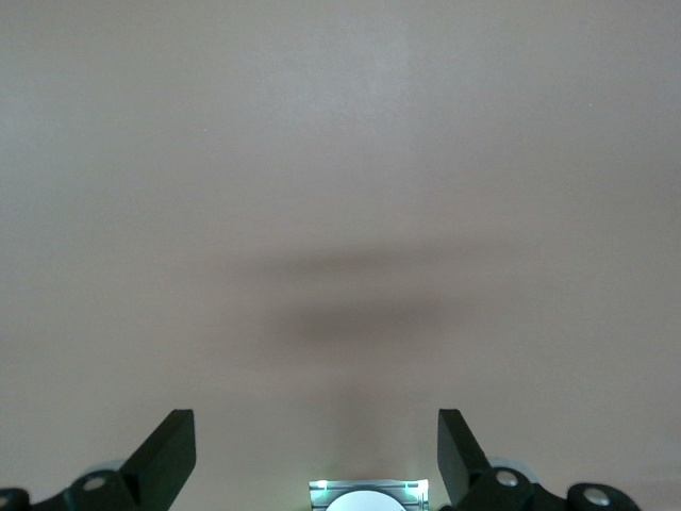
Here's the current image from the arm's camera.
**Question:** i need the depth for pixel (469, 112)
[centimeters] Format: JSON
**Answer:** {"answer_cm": 51.5}

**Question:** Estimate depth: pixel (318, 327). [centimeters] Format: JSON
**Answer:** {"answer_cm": 59.7}

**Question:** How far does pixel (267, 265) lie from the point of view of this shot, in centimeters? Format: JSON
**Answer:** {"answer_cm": 57.7}

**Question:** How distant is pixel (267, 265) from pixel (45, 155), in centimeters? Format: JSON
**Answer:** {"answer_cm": 33.4}

